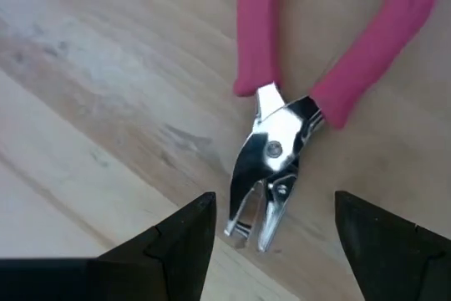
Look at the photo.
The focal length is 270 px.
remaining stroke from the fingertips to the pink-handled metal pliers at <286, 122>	0.7 cm
